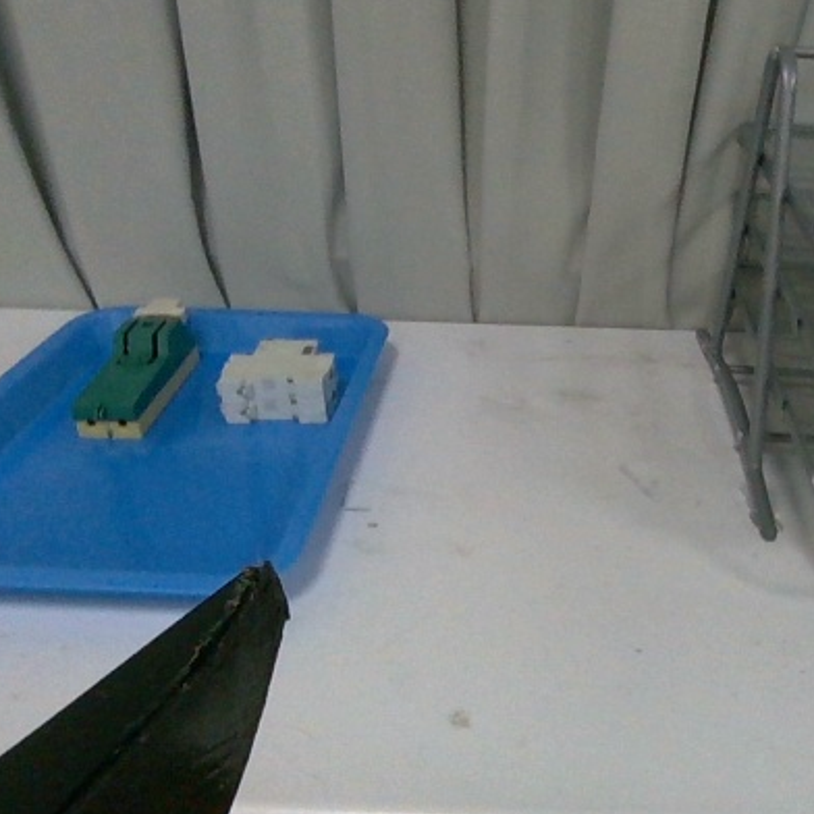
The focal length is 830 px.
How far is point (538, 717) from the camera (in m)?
0.39
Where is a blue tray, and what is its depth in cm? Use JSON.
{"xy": [7, 503], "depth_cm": 51.6}
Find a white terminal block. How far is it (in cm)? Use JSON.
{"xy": [285, 378], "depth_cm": 59.0}
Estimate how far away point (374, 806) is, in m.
0.35
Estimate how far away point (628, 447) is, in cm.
58.7
